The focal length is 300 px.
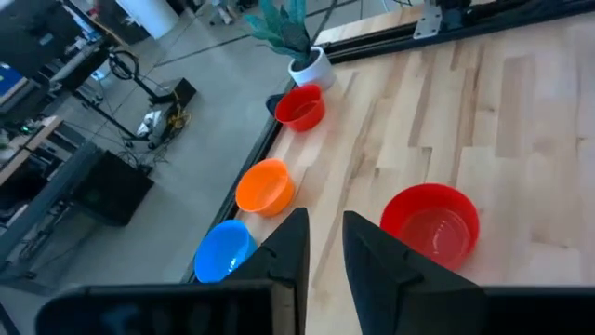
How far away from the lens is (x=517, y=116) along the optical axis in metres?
0.449

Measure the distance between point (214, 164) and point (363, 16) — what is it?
187.7cm

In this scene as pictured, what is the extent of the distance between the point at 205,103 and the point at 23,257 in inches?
85.60

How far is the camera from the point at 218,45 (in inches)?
167.48

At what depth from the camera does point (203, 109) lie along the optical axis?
323.5 centimetres

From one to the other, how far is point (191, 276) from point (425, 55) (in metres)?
0.651

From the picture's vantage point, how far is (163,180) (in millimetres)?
2765

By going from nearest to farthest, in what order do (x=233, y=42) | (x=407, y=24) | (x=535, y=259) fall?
(x=535, y=259), (x=407, y=24), (x=233, y=42)

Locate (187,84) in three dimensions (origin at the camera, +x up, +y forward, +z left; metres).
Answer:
(1.013, 3.531, 1.328)

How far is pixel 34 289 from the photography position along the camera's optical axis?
8.368ft

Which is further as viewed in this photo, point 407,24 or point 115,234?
point 115,234

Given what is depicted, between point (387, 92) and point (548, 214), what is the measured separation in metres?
0.363

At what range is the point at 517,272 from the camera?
1.111 feet

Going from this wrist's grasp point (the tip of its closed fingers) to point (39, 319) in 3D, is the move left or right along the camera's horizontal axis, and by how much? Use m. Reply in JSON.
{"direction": "left", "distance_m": 0.042}

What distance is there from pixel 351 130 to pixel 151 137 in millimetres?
3073

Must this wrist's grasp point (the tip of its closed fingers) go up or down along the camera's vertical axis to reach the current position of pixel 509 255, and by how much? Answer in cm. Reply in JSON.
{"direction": "down", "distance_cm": 8.1}

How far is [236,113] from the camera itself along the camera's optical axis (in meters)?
2.817

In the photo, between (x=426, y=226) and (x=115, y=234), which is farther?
(x=115, y=234)

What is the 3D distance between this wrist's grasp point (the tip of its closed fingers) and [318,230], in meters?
0.409

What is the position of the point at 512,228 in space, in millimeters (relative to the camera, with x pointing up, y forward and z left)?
(-72, 367, -262)

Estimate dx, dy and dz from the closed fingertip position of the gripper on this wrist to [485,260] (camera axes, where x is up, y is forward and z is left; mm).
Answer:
(-90, 252, -215)

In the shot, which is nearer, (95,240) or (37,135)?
(37,135)

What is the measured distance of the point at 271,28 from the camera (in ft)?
2.140

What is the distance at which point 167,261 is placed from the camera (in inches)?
81.58

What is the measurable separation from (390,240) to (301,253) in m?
0.024

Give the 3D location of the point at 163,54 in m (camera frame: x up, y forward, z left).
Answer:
(1.937, 5.000, 2.291)

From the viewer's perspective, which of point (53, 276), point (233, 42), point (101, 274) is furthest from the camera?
point (233, 42)
